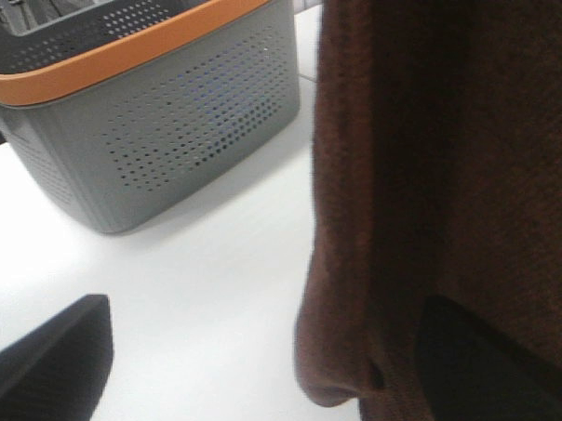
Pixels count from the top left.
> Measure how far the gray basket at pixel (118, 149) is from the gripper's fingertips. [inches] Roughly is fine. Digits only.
11
